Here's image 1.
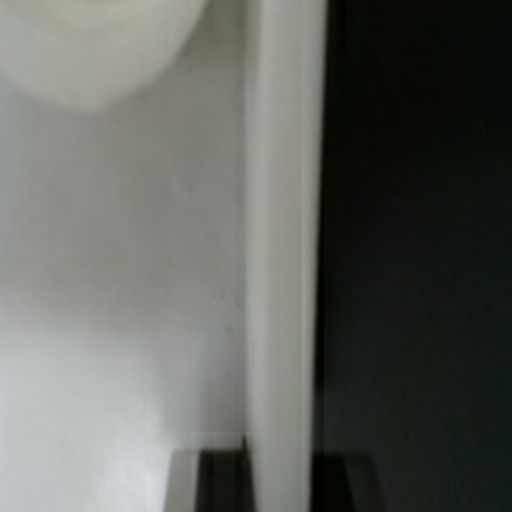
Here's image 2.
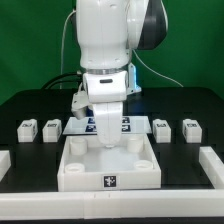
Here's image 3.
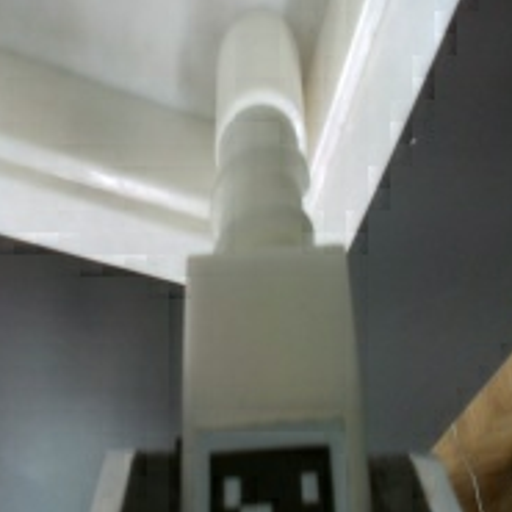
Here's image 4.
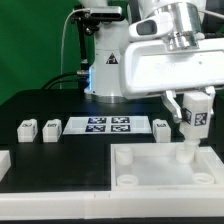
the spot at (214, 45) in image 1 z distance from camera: 97 mm.
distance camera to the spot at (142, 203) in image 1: 103 mm.
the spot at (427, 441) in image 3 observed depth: 344 mm.
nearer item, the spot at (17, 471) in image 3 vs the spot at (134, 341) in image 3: The spot at (134, 341) in image 3.
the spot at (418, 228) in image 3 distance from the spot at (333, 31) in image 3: 98 mm.
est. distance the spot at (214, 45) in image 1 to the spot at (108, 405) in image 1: 57 mm.
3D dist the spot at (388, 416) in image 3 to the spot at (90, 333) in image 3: 210 mm.
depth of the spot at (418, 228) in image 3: 231 mm.
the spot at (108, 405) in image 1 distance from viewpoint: 111 mm.
